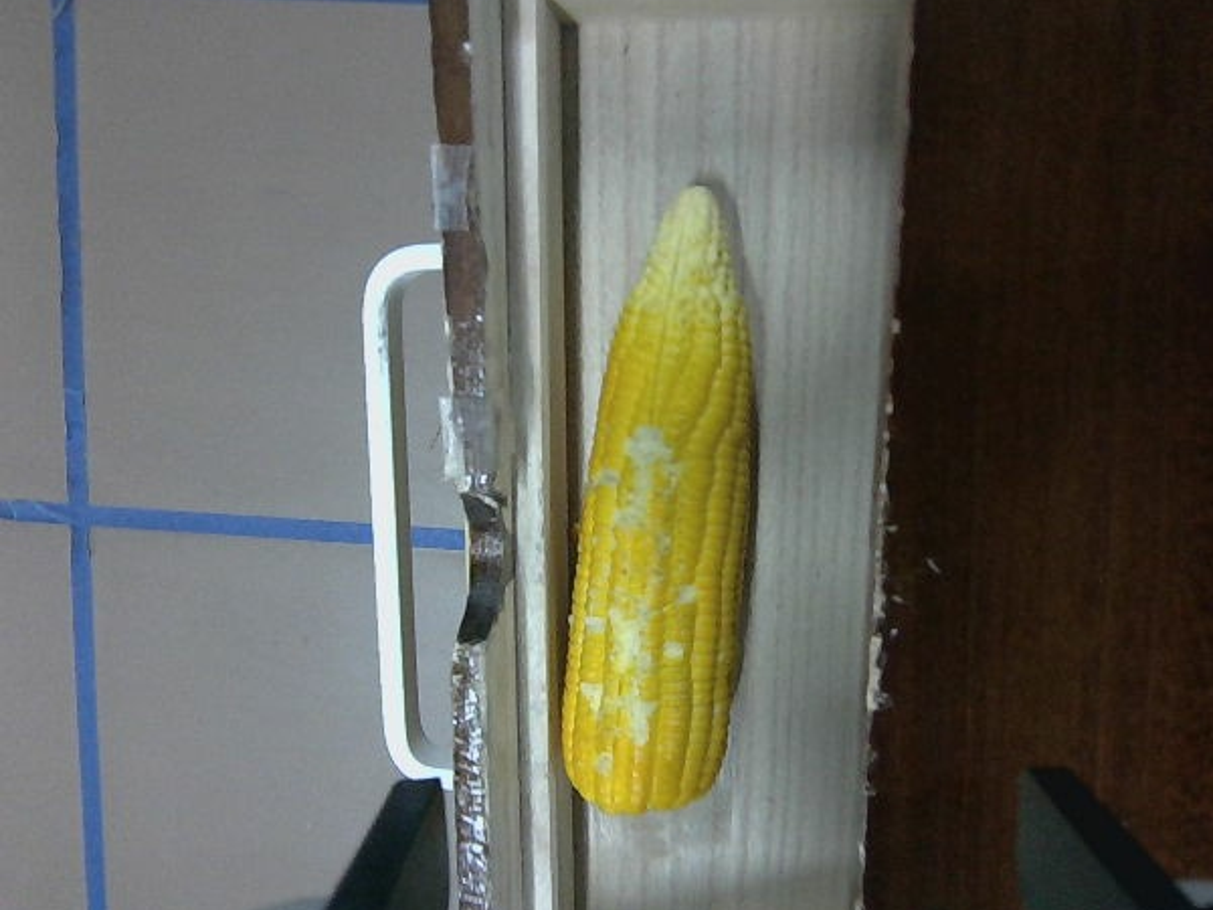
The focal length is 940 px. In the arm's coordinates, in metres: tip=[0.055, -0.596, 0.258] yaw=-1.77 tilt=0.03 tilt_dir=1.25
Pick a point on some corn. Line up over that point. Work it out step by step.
Corn: pixel (668, 494)
Going straight down, the gripper lands at: (709, 606)
Error right in the picture: about -0.012 m
Error up in the picture: about 0.034 m
Picture right, in the arm's axes = (cos(yaw), sin(yaw)) = (cos(-1.77), sin(-1.77)) = (-0.198, -0.980)
Picture up, in the arm's axes = (-sin(yaw), cos(yaw)) = (0.980, -0.198)
Move = error right * picture right + error up * picture up = -0.012 * (-0.198, -0.980) + 0.034 * (0.980, -0.198) = (0.036, 0.005) m
Goal = tip + move = (0.055, -0.596) + (0.036, 0.005) = (0.091, -0.591) m
Distance to move = sqrt(0.036^2 + 0.005^2) = 0.036 m
Lined up to begin with (within 0.02 m)? 0.036 >= 0.02, so no
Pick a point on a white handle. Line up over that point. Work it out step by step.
White handle: pixel (411, 261)
Going straight down, the gripper lands at: (709, 606)
Error right in the picture: about -0.087 m
Error up in the picture: about 0.103 m
Picture right, in the arm's axes = (cos(yaw), sin(yaw)) = (cos(-1.77), sin(-1.77)) = (-0.198, -0.980)
Picture up, in the arm's axes = (-sin(yaw), cos(yaw)) = (0.980, -0.198)
Move = error right * picture right + error up * picture up = -0.087 * (-0.198, -0.980) + 0.103 * (0.980, -0.198) = (0.118, 0.065) m
Goal = tip + move = (0.055, -0.596) + (0.118, 0.065) = (0.173, -0.531) m
Distance to move = sqrt(0.118^2 + 0.065^2) = 0.135 m
Lined up to begin with (within 0.02 m)? 0.135 >= 0.02, so no
